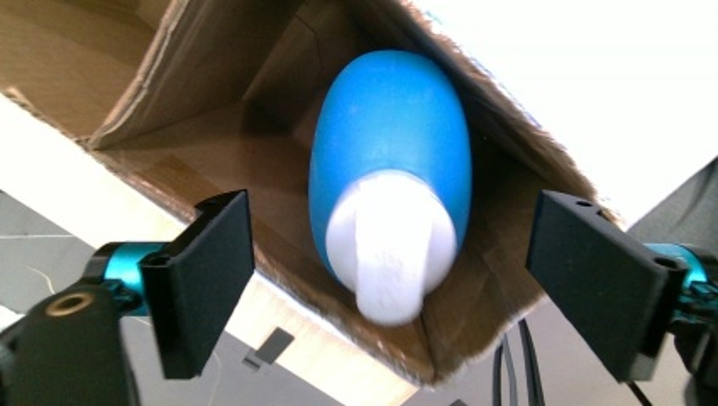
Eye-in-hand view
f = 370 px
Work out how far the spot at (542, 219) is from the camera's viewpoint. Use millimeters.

97 millimeters.

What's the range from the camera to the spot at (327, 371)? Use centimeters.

37.7 centimeters.

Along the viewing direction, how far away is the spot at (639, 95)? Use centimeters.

26.0 centimeters.

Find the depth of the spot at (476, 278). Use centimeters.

16.4 centimeters.

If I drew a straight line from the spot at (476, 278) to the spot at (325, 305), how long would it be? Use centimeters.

7.0 centimeters.

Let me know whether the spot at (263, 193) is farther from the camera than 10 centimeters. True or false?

True.

